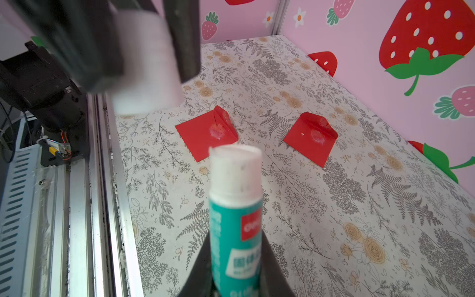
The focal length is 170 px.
Width of the red envelope at pixel (310, 136) greater than 0.2 meters? Yes or no?

no

Distance of the glue stick at pixel (238, 221) from the lens?

approx. 0.055 meters

